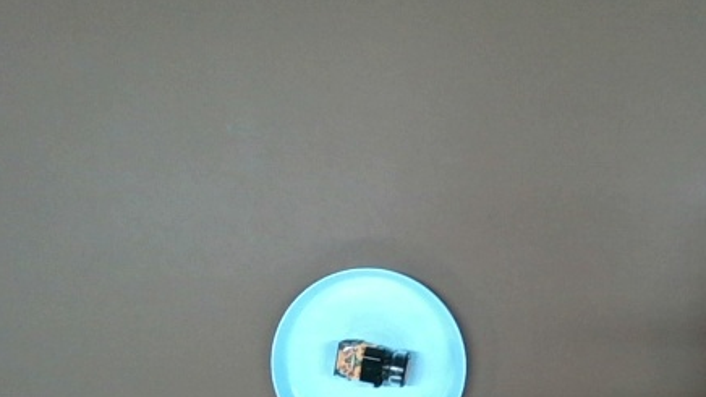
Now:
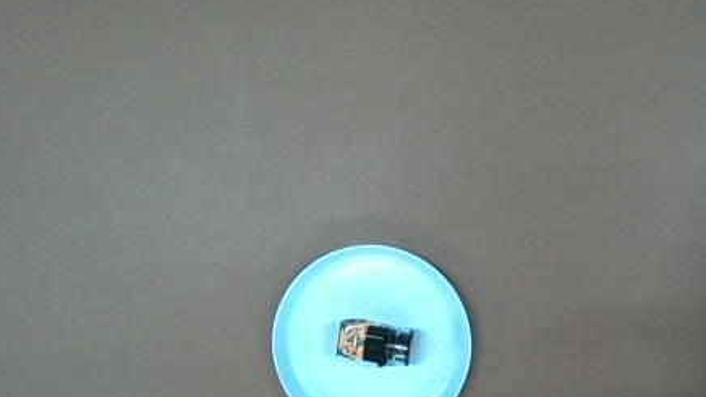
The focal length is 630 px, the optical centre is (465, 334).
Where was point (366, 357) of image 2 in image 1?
[363, 377]
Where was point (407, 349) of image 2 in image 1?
[403, 370]
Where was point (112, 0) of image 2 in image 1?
[125, 22]
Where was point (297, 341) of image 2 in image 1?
[295, 359]
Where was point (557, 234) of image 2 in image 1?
[553, 262]
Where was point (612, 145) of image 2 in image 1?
[609, 177]
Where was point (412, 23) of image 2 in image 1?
[417, 54]
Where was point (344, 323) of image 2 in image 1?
[342, 343]
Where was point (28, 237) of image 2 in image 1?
[34, 249]
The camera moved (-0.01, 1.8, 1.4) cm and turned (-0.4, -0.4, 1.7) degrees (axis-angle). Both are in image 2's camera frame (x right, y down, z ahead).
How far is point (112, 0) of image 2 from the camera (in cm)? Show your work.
Match in image 1: (125, 22)
Lens distortion: small
Corrected for the turn = (125, 22) rotated by (0.4, 0.4, -1.7) degrees = (120, 28)
Disparity in y = 28 − 0 = 28 px
Pixels from centre = 28 − 334 = -306 px
Depth = (focal length × move down − pixels from centre × move ahead) / disparity = (630 × 1.8 − (-306) × 1.4) / 28 = (1134 − (-428.4)) / 28 = 1562.4 / 28 = 55.8 cm
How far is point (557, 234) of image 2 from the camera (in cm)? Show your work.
Match in image 1: (553, 262)
Lens distortion: small
Corrected for the turn = (553, 262) rotated by (0.4, 0.4, -1.7) degrees = (555, 255)
Disparity in y = 255 − 234 = 21 px
Pixels from centre = 255 − 334 = -79 px
Depth = (focal length × move down − pixels from centre × move ahead) / disparity = (630 × 1.8 − (-79) × 1.4) / 21 = (1134 − (-110.6)) / 21 = 1244.6 / 21 = 59.3 cm
